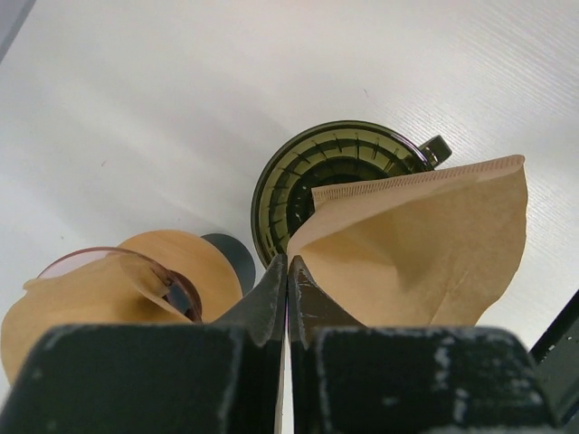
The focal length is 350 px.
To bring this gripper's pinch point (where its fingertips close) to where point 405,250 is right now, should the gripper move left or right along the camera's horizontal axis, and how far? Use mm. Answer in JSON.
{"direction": "right", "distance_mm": 60}

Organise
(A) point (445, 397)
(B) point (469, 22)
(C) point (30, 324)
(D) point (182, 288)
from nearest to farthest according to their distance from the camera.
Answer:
(A) point (445, 397)
(C) point (30, 324)
(D) point (182, 288)
(B) point (469, 22)

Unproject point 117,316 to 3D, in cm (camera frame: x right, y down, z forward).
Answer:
(-12.9, 7.0, 25.7)

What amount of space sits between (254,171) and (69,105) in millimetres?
238

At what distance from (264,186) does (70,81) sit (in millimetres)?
360

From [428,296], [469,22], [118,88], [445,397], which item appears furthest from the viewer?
[118,88]

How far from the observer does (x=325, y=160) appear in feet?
0.711

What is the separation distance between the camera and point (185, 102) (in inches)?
15.92

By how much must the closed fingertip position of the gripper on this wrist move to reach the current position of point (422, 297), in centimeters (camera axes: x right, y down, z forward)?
(6.8, 2.2, 3.1)

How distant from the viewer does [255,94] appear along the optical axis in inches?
15.63

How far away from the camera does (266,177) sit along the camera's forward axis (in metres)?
0.197

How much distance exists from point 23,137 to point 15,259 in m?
0.149

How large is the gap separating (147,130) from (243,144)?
0.115 m

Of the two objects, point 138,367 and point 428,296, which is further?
point 428,296

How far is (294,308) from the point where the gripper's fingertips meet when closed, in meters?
0.059

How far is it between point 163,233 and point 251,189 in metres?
0.149

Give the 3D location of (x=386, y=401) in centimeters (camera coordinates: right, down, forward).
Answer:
(0.8, 1.5, 3.0)

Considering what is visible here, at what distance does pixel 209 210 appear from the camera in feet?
1.342

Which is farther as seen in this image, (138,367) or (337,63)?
(337,63)

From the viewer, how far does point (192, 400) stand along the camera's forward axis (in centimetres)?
3.0

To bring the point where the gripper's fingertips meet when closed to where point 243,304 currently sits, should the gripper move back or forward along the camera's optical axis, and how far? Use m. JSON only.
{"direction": "back", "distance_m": 0.057}

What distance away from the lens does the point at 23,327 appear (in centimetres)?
20.3

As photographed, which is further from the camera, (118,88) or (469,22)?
(118,88)

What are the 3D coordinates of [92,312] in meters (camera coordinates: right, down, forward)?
(-0.137, 0.063, 0.240)

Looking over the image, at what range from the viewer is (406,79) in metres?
0.382

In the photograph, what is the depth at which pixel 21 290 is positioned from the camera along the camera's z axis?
0.435 m

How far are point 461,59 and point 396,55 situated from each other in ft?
0.227
